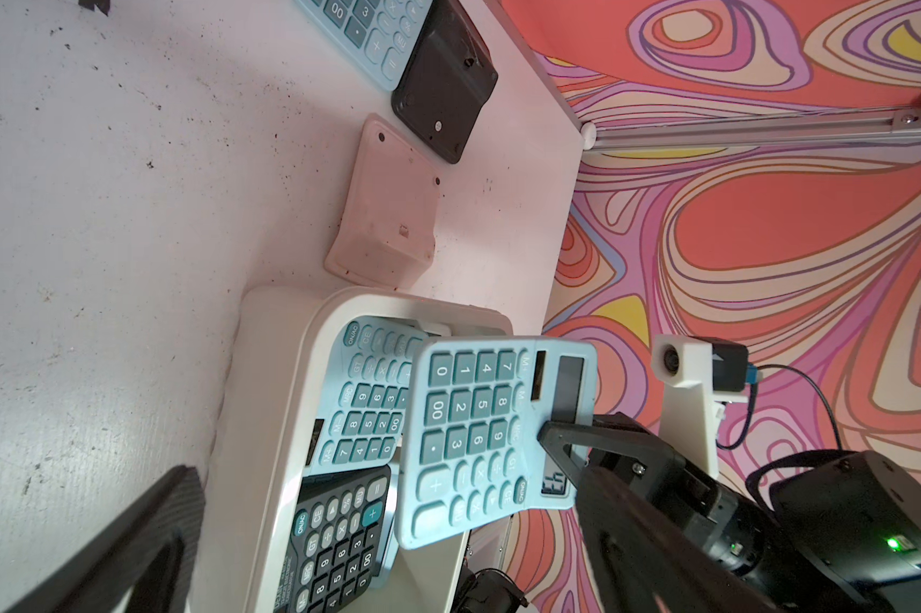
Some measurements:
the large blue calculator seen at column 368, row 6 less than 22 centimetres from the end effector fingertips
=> no
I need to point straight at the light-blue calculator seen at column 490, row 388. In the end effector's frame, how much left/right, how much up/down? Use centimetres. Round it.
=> right: 5, down: 7
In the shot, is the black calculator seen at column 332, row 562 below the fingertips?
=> yes
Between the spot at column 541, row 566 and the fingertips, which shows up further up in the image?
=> the fingertips
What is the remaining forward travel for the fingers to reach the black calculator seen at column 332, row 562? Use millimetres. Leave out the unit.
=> 103
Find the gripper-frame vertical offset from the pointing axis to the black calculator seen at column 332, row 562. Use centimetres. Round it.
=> down: 23
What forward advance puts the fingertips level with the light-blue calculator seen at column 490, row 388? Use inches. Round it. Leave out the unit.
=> 4
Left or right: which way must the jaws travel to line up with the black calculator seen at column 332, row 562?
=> left
